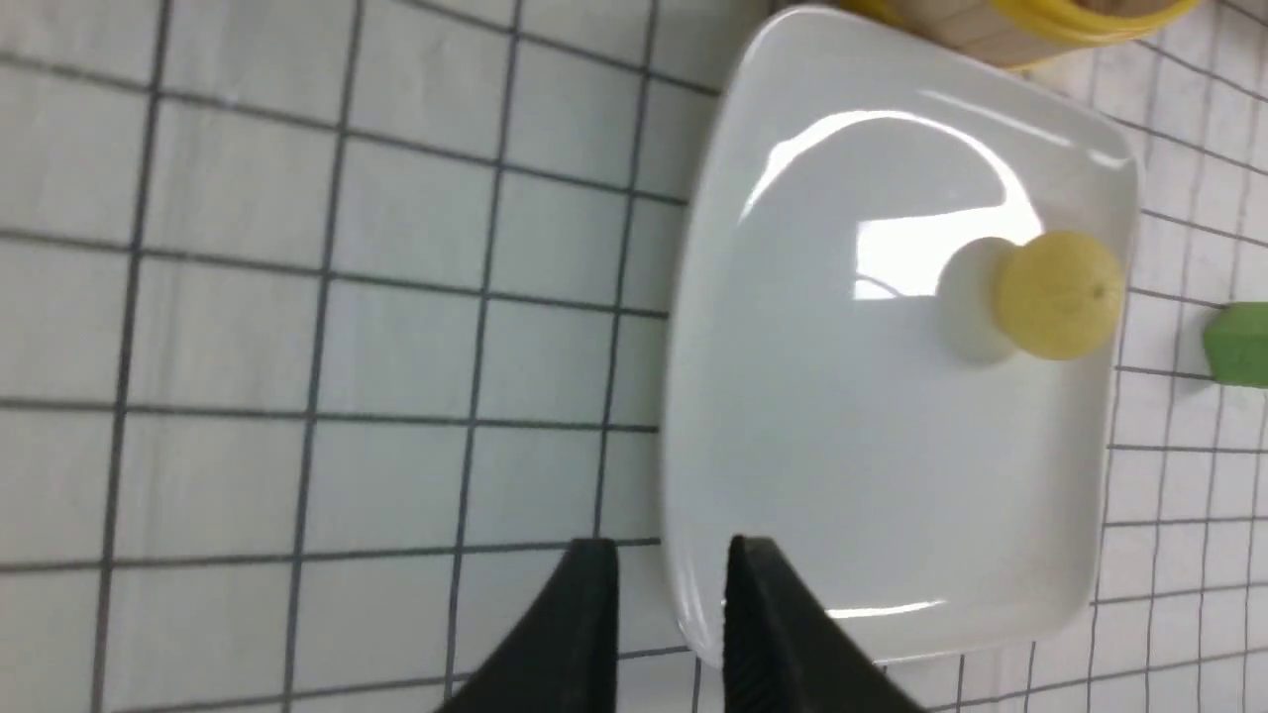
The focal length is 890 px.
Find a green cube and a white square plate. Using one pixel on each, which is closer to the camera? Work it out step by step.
Green cube: at (1238, 344), depth ≈ 47.8 cm
White square plate: at (841, 426), depth ≈ 35.6 cm
Depths: 35.6 < 47.8
Answer: white square plate
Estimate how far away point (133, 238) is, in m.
0.237
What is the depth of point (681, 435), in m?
0.310
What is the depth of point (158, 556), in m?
0.244
